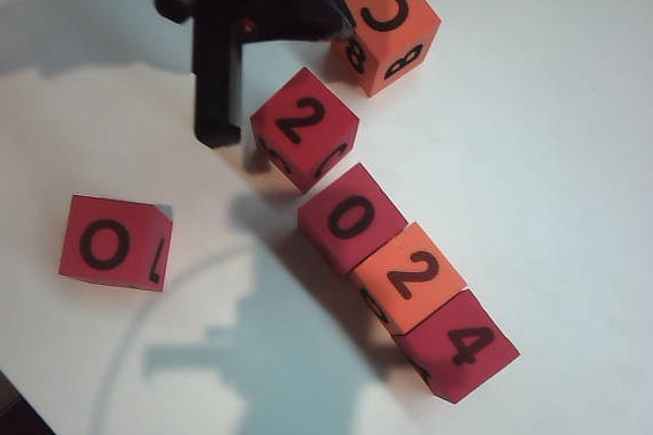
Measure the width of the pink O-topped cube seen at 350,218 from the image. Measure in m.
I'd say 0.054 m.
